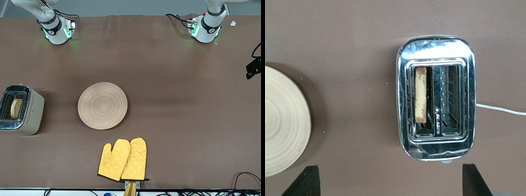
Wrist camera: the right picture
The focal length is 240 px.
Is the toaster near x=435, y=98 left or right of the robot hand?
right

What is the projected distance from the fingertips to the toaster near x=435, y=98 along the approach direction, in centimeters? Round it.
31

